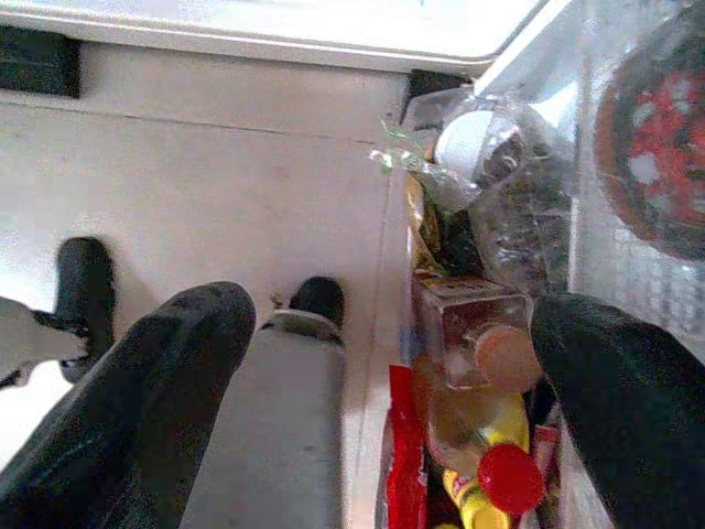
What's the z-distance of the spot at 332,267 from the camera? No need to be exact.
about 62cm
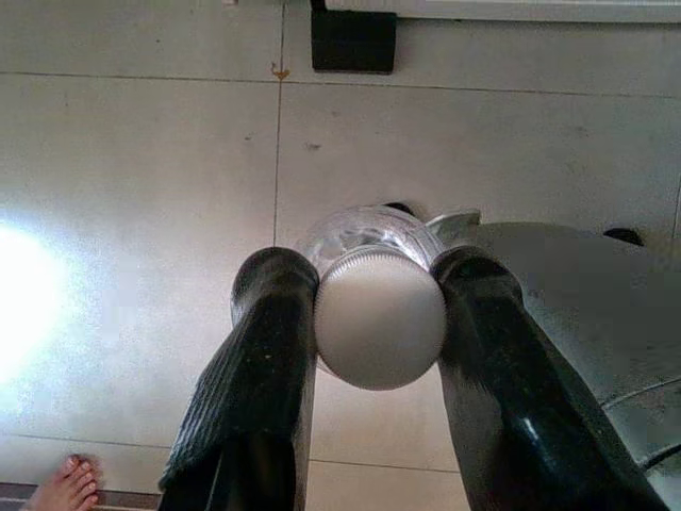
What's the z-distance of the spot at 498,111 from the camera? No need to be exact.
about 60cm
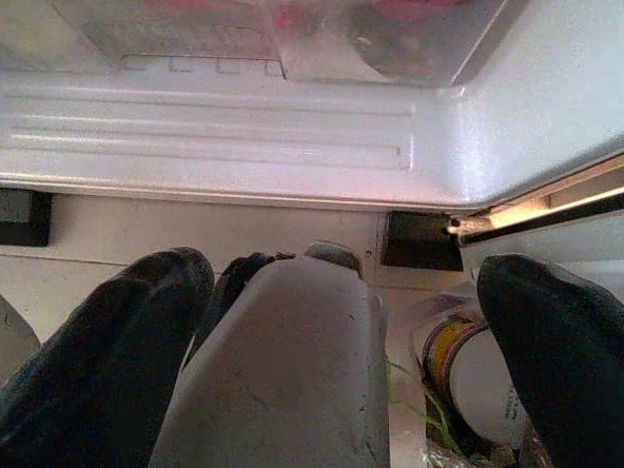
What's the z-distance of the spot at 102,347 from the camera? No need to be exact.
about 6cm
